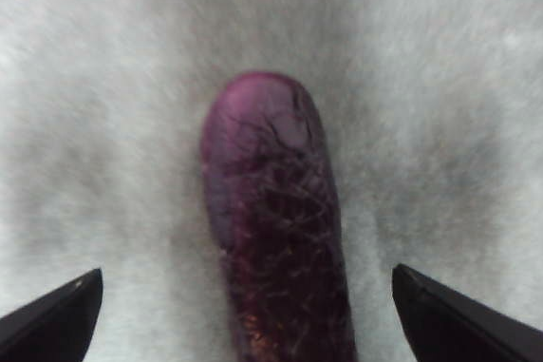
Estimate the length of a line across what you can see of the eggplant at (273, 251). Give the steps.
True size: about 3.8 cm
Endpoints: (220, 262), (340, 239)
Apparent size = sqrt((340 - 220)^2 + (262 - 239)^2) = 122 px
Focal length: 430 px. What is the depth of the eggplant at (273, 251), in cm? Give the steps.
Distance from the camera = focal length * true size / apparent size = 430 * 3.8 / 122 = 13.4 cm
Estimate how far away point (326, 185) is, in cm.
13.1
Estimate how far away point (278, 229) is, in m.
0.126
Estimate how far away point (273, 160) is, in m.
0.129
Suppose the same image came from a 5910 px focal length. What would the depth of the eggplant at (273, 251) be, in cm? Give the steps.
Distance from the camera = focal length * true size / apparent size = 5910 * 3.8 / 122 = 184.1 cm
